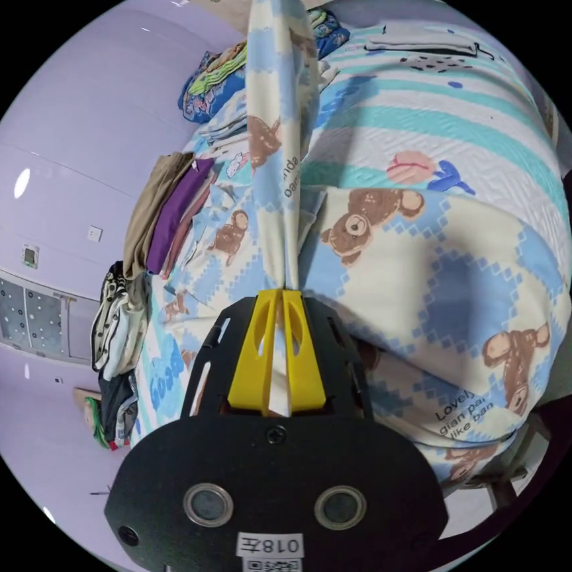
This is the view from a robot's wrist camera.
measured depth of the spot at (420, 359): 9cm
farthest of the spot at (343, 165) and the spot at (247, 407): The spot at (343, 165)
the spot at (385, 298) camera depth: 11cm
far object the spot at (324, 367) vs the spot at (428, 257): The spot at (428, 257)
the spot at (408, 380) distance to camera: 9cm
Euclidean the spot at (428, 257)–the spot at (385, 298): 4cm
